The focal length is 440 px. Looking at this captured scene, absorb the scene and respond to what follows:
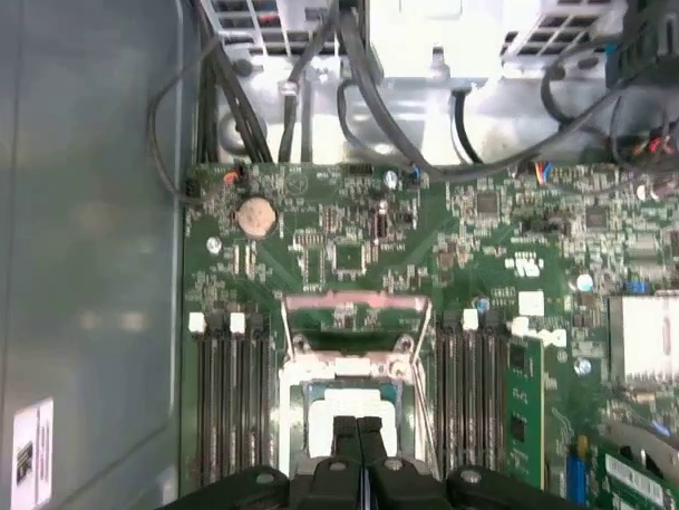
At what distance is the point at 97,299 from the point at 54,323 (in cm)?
2.7

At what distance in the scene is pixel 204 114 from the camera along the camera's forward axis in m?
0.254

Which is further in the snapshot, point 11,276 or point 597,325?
point 597,325

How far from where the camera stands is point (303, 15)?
8.25 inches

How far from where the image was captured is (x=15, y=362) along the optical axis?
4.37 inches

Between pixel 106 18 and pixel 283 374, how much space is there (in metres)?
0.172

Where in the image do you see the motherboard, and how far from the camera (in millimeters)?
(503,250), 235 millimeters

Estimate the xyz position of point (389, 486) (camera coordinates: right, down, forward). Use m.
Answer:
(0.012, 0.053, 0.101)

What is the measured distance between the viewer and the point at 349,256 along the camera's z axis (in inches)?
9.25

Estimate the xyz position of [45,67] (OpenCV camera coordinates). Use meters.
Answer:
(-0.080, -0.051, 0.119)

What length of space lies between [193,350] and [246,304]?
3.7cm

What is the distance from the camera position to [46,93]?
120 mm

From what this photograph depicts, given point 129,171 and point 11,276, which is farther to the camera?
point 129,171

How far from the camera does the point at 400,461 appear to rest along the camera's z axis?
0.114 m

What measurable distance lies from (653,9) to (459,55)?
3.28 inches

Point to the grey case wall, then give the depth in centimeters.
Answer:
[89,211], 14.7 centimeters

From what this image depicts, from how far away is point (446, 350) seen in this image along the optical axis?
0.228 metres

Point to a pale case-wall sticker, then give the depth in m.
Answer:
(29, 459), 0.120 m

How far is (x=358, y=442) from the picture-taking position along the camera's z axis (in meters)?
0.132
